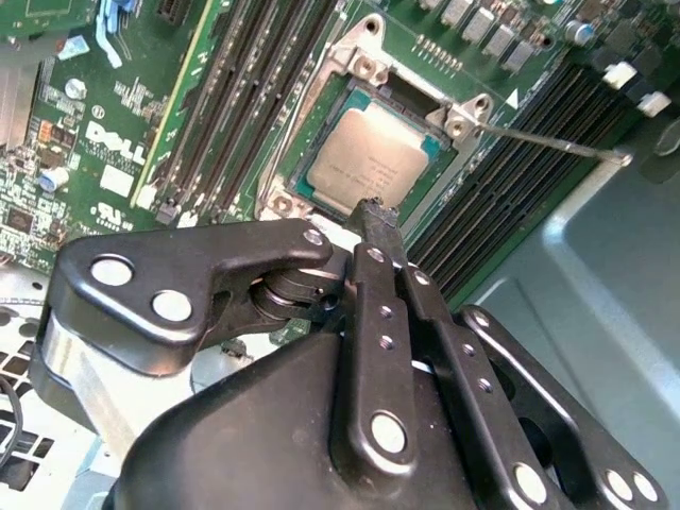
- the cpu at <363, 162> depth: 7.2 inches
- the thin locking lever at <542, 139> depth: 5.5 inches
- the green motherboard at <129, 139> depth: 7.3 inches
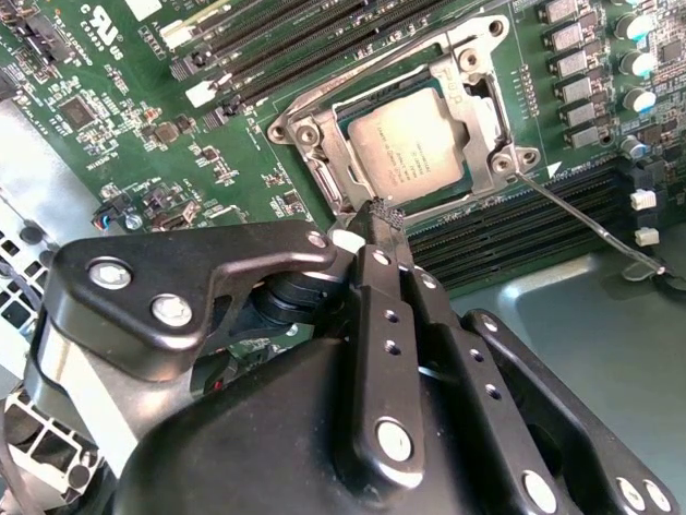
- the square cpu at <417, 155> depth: 7.1 inches
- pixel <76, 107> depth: 7.1 inches
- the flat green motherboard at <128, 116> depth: 7.2 inches
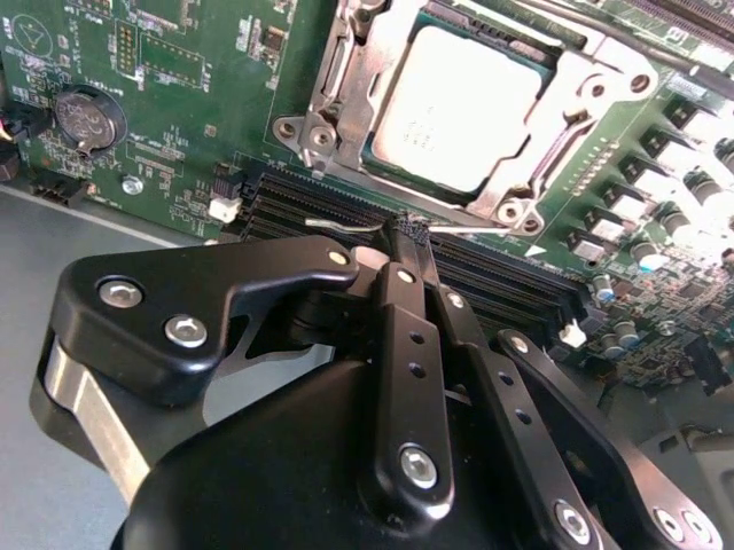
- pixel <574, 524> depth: 2.6 inches
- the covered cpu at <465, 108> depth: 5.3 inches
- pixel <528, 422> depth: 3.4 inches
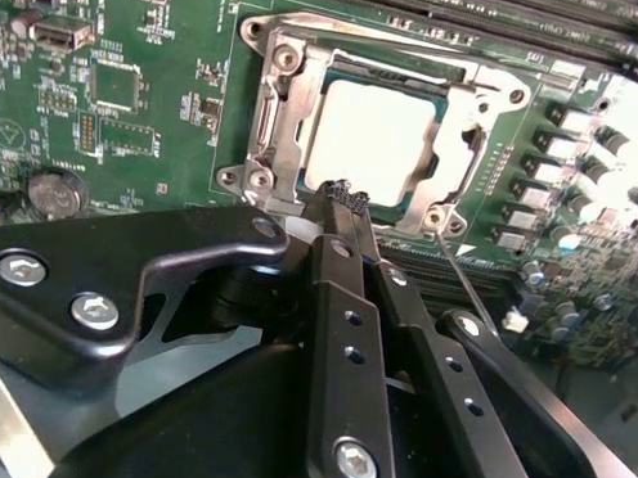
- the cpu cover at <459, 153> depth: 7.2 inches
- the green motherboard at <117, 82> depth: 7.0 inches
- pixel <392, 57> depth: 6.8 inches
